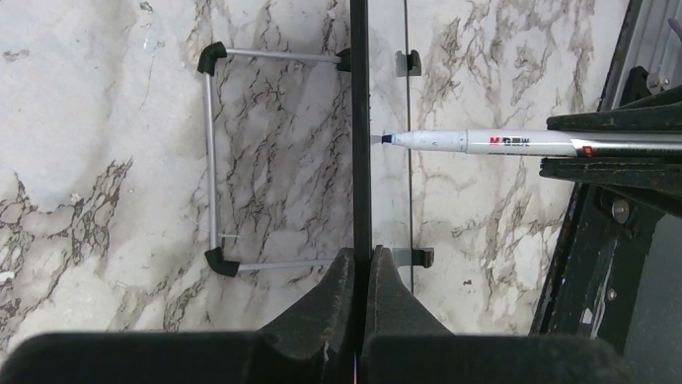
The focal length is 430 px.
- TCP to the marker along tool axis: 2.2 in
- the marker left or right of hand: Right
